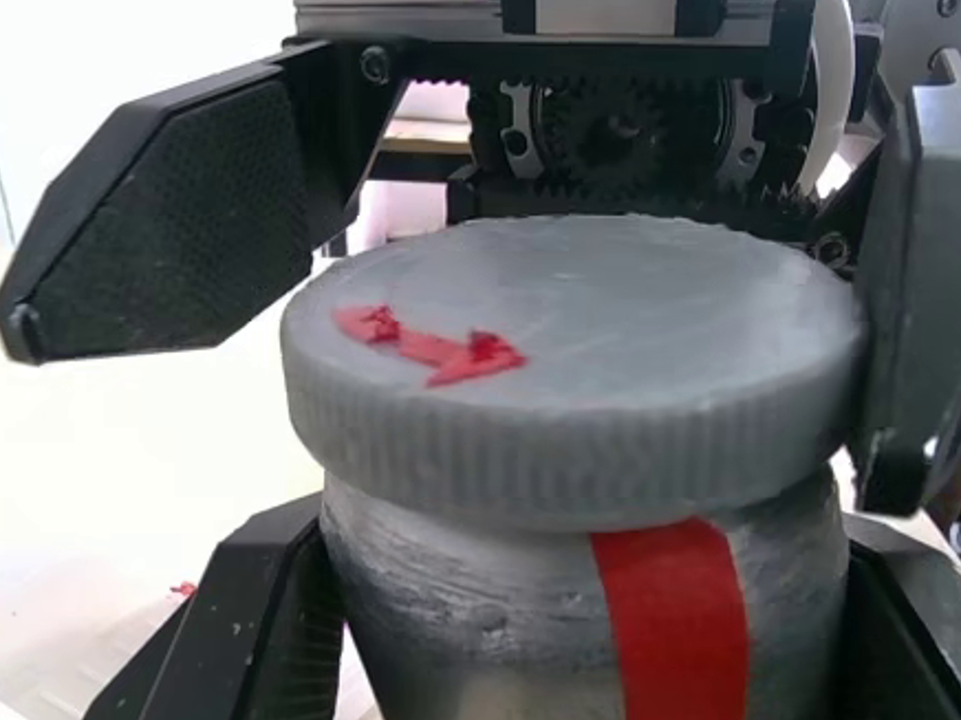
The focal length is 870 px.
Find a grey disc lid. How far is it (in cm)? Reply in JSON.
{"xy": [686, 386], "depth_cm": 5.9}
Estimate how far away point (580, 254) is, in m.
0.086
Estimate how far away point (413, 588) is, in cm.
7.0
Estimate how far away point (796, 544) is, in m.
0.068
